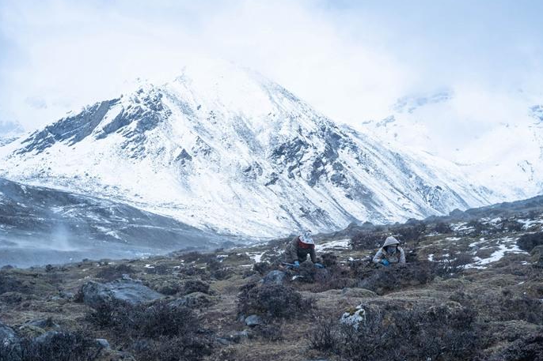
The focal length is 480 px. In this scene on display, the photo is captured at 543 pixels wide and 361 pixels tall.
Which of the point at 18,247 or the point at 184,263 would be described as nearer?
the point at 184,263

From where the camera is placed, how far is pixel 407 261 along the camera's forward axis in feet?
56.8

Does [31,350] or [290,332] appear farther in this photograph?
[290,332]

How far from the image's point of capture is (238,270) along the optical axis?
27.4 metres

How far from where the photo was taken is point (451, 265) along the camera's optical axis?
62.6ft

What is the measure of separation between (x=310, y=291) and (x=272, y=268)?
6.55 meters

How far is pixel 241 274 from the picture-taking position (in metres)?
24.9

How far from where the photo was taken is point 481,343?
309 inches

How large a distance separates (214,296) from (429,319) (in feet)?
25.1

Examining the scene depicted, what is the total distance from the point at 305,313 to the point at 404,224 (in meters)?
55.5

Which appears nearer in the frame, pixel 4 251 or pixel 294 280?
pixel 294 280

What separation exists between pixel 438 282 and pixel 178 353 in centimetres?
888

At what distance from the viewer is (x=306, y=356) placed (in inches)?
319

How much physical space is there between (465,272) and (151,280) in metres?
13.2

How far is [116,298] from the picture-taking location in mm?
13436

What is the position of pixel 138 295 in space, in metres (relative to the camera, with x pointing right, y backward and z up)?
(-3.98, -14.54, -3.45)

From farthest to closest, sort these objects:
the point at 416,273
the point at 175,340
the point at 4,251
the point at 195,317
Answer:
the point at 4,251, the point at 416,273, the point at 195,317, the point at 175,340

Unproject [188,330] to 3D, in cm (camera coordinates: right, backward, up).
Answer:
(-170, -996, -309)

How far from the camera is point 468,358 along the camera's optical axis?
7.44m

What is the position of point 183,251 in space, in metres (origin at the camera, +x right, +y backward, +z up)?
(-12.92, -70.89, -10.44)

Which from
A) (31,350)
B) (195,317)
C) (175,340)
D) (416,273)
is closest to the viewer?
(31,350)

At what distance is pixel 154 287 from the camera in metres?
17.8

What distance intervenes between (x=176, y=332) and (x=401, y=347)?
4.71m
